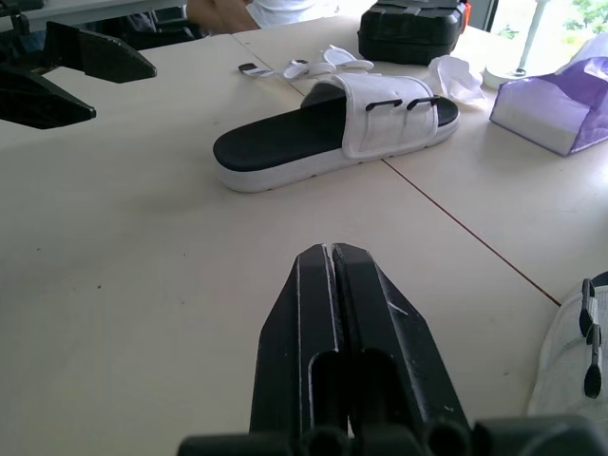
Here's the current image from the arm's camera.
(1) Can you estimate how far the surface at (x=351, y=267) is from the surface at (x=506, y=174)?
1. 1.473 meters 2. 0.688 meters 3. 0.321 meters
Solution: 3. 0.321 meters
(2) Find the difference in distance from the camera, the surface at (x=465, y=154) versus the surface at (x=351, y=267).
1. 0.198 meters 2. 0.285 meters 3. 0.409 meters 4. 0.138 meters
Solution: 2. 0.285 meters
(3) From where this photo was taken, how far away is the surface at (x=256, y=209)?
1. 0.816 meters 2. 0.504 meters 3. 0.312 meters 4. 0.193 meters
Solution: 3. 0.312 meters
